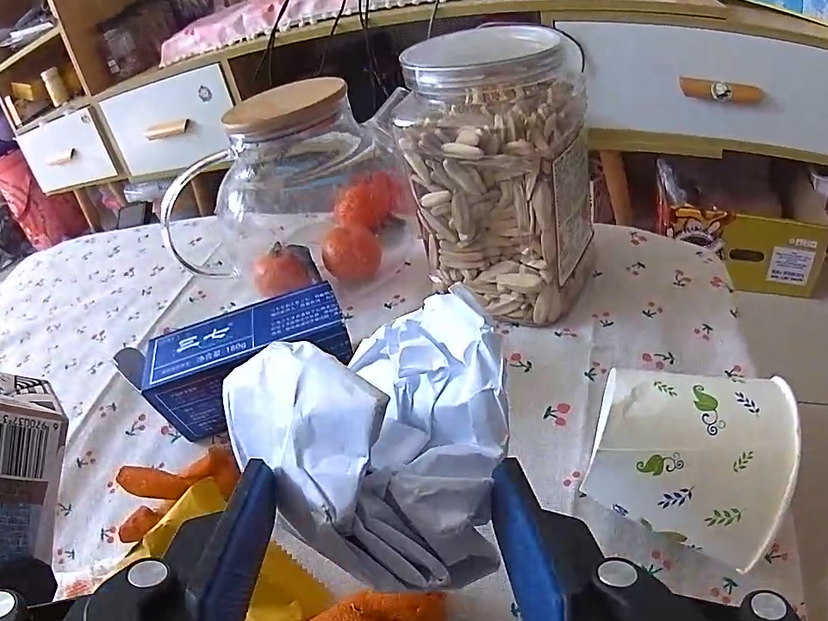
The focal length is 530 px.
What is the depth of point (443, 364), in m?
0.120
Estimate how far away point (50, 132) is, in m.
1.057
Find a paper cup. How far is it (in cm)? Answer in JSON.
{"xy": [694, 457], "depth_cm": 16.7}
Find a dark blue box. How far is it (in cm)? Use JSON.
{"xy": [187, 364], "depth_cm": 25.2}
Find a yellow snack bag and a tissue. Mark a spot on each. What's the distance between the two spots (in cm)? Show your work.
Yellow snack bag: pixel (288, 598), depth ≈ 19.4 cm
Tissue: pixel (383, 450), depth ≈ 11.7 cm
Gap across the image ≈ 8.8 cm
Depth gap = 19.4 − 11.7 = 7.7 cm
Straight-line distance = √(gap across the image² + depth gap²) = √(8.8² + 7.7²) = 11.7 cm
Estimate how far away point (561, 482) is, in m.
0.222
